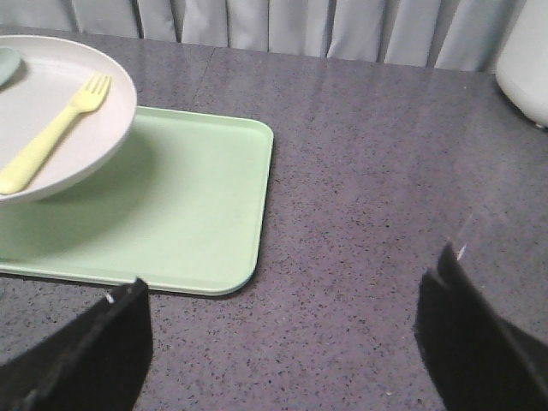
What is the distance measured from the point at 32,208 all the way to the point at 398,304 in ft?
1.108

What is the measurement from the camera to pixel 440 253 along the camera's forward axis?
394 millimetres

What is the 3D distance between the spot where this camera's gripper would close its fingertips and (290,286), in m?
0.241

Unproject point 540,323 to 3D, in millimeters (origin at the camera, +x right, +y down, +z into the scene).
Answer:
(218, 103, 344)

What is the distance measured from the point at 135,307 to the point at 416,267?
1.055 feet

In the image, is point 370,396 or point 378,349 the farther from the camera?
point 378,349

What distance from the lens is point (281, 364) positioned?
302 mm

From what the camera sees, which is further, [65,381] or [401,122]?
[401,122]

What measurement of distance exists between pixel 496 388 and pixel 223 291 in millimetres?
272

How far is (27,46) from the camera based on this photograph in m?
0.432

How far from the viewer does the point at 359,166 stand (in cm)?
49.0

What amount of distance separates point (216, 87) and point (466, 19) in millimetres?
402

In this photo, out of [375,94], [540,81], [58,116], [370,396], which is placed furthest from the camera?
[375,94]

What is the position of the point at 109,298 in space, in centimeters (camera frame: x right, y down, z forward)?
(-3.9, 2.5, 10.3)

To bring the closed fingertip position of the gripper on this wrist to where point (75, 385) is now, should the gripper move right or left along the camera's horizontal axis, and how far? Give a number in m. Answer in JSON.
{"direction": "left", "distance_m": 0.039}

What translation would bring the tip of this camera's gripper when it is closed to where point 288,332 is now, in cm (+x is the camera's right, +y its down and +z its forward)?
(1.0, 7.2, 20.5)

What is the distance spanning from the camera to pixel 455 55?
0.699 meters

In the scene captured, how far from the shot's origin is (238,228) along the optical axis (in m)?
0.396

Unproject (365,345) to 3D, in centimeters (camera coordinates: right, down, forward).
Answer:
(7.0, 11.2, 31.8)

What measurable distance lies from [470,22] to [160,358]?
654mm

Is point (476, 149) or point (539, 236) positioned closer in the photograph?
point (539, 236)

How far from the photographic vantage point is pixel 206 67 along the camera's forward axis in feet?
2.159

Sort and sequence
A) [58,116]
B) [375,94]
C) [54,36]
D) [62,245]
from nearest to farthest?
[62,245], [58,116], [375,94], [54,36]

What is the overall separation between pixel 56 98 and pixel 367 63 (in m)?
0.493

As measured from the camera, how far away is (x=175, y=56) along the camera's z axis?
679mm

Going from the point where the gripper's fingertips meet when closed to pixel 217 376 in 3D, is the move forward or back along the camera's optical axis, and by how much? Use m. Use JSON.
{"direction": "forward", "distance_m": 0.176}

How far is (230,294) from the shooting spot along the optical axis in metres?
0.343
